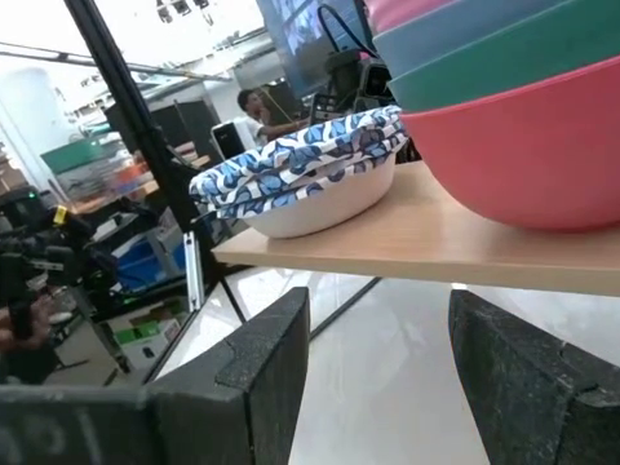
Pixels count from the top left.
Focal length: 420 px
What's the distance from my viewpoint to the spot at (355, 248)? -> ~24.1 cm
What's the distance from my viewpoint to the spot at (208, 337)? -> ~58.7 cm
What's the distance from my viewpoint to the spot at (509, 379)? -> ~7.3 cm
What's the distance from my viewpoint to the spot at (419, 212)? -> ~25.2 cm
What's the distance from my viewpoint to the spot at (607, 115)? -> ~11.5 cm
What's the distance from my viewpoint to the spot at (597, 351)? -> ~29.0 cm
